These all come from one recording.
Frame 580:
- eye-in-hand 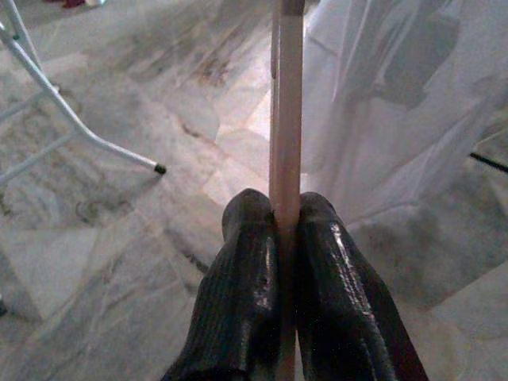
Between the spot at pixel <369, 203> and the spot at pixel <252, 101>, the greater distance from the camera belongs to the spot at pixel <252, 101>.
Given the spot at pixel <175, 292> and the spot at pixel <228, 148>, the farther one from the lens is the spot at pixel <228, 148>.
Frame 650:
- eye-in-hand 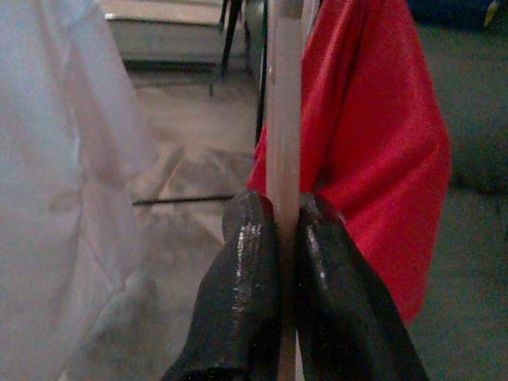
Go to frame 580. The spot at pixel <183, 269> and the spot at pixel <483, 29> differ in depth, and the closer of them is the spot at pixel <483, 29>.
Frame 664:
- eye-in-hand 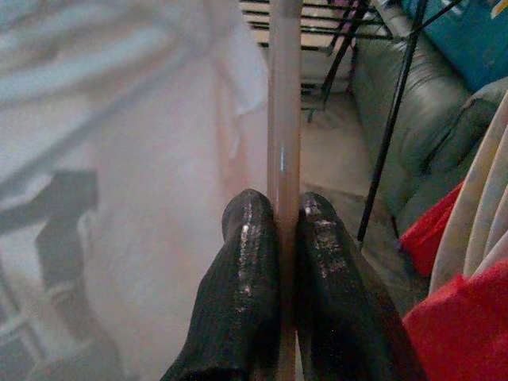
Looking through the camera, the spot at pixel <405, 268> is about 881 millimeters away.
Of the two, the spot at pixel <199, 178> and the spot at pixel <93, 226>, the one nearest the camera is the spot at pixel <93, 226>.
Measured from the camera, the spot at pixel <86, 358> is 257 millimeters away.
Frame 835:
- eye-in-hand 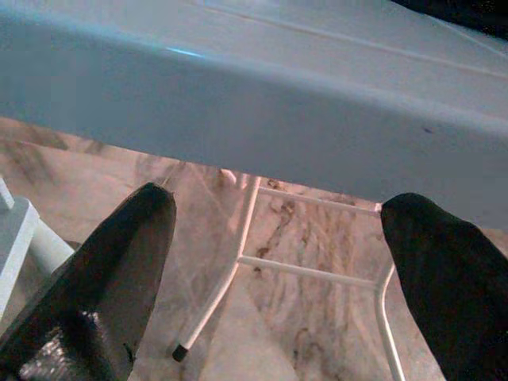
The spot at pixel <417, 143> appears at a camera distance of 91 millimeters.
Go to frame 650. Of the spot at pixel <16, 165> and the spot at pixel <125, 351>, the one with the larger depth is the spot at pixel <125, 351>.
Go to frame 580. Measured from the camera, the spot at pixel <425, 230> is 846 millimeters away.
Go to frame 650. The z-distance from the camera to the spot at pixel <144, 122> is 472 millimeters.
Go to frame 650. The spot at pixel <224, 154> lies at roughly 1089 millimeters from the camera.
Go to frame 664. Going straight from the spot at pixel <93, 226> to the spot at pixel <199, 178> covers 93 millimeters.
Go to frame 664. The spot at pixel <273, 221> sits 79 millimeters from the camera.
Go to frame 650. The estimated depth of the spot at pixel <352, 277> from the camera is 61 millimeters.
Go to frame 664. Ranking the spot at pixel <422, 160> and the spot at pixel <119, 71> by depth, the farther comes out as the spot at pixel <422, 160>.
